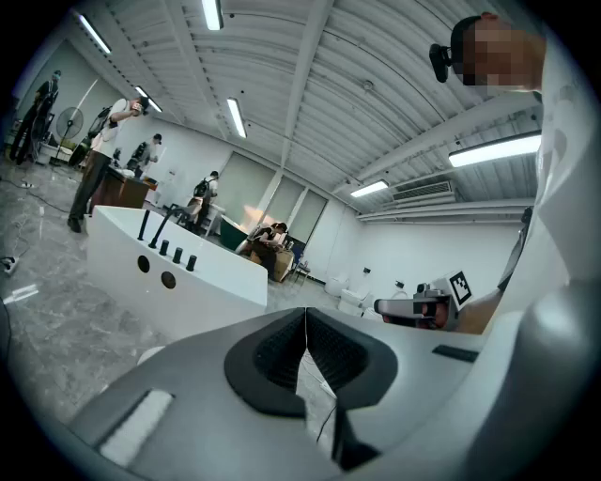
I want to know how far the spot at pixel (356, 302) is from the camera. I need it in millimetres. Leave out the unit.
2762
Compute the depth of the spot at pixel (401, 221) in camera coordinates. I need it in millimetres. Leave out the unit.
3128
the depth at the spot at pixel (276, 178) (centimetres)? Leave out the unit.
413.7
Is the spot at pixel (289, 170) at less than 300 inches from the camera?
yep
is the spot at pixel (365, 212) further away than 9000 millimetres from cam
nope
